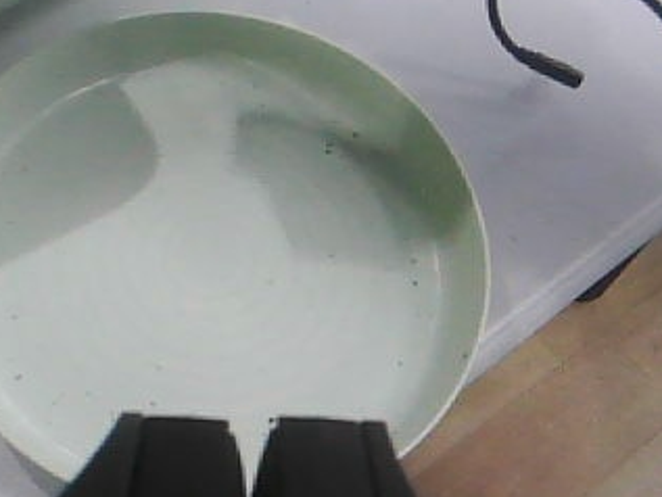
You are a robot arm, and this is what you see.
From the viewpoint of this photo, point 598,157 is 405 mm away.
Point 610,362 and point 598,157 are 909 mm apart.
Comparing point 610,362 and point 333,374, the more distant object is point 610,362.
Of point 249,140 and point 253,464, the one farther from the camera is point 249,140.
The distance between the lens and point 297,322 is 341 mm.
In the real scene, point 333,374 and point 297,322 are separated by 21 mm, point to point.
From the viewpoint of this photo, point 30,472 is 305 mm away.
